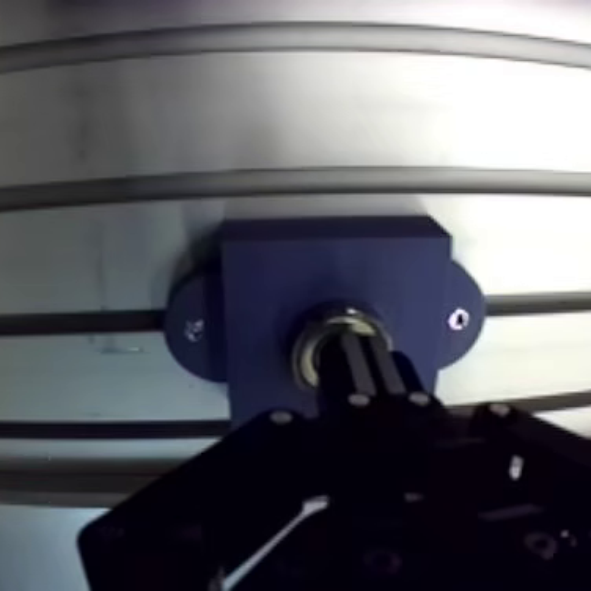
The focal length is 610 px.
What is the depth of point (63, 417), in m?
0.239
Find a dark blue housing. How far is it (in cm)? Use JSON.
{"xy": [275, 271], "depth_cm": 19.1}
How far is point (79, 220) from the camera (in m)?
0.205
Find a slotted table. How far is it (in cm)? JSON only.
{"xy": [32, 140], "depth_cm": 19.3}
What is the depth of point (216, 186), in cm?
20.7
